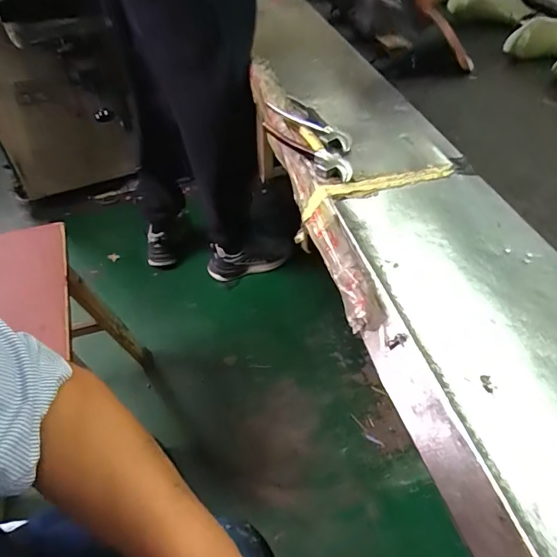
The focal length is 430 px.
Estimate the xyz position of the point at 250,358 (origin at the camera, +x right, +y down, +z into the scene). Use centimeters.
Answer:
(-7.5, 21.2, 114.8)

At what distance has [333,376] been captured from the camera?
43.67 inches

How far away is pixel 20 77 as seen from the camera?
1.210 meters

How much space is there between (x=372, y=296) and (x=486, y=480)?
0.640 ft

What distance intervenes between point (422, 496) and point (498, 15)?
1113 mm

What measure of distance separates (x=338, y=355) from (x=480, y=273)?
70.1 centimetres

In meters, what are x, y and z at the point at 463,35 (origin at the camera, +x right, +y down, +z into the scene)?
(0.452, -0.595, 1.058)

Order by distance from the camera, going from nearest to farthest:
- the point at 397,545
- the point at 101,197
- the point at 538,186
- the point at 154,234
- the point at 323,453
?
the point at 538,186
the point at 397,545
the point at 323,453
the point at 154,234
the point at 101,197

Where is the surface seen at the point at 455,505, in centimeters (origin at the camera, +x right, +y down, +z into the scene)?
(14.2, 18.2, 34.7)

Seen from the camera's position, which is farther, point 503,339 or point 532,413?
point 503,339

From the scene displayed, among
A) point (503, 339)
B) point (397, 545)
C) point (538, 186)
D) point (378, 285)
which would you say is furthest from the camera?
point (397, 545)

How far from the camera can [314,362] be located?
1.129m

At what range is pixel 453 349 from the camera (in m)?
0.413

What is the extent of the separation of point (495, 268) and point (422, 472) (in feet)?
2.137

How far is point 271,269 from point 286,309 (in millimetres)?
140

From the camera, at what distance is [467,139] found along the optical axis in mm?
767

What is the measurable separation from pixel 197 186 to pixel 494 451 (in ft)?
4.601

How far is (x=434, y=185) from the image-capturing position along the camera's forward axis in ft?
1.906

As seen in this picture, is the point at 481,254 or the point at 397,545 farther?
the point at 397,545

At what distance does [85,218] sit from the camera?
147.2cm

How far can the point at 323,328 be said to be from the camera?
1190 millimetres

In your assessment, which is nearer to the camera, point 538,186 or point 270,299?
point 538,186

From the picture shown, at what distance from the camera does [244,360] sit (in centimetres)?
114.6
